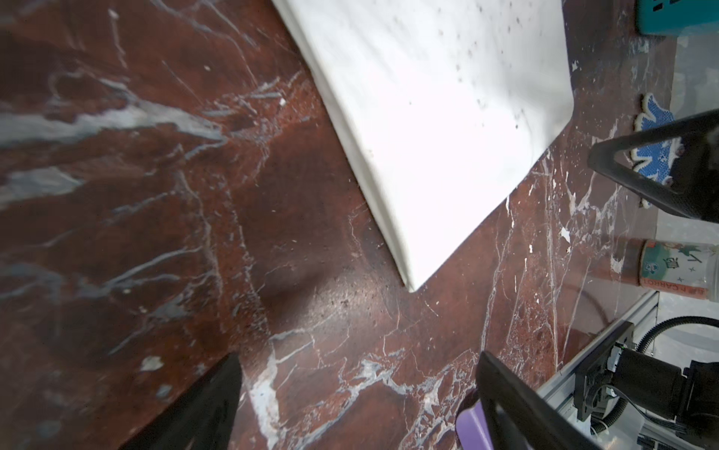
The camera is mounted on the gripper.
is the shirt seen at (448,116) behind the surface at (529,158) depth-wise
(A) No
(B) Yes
A
